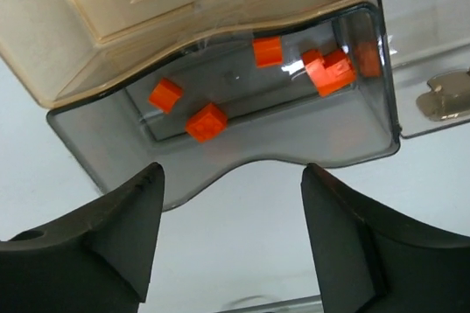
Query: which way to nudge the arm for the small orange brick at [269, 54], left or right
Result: right
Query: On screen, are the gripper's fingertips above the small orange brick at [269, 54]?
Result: nope
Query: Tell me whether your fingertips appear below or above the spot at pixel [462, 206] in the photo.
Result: above
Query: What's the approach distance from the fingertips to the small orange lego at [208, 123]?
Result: 64 mm
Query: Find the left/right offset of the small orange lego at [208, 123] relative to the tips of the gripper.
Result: 16 mm to the left
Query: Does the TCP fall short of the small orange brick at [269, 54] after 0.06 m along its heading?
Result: yep
